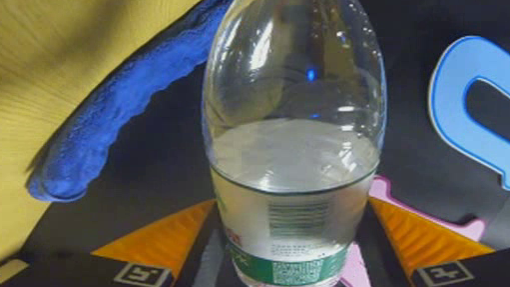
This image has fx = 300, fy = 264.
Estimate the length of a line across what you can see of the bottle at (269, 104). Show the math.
Real size ≈ 6.2 cm
Opposite edges: (203, 104), (385, 104)
Size in pixels = 385 − 203 = 182 px
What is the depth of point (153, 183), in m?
0.378
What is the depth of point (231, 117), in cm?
9.7
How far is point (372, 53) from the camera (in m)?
0.097
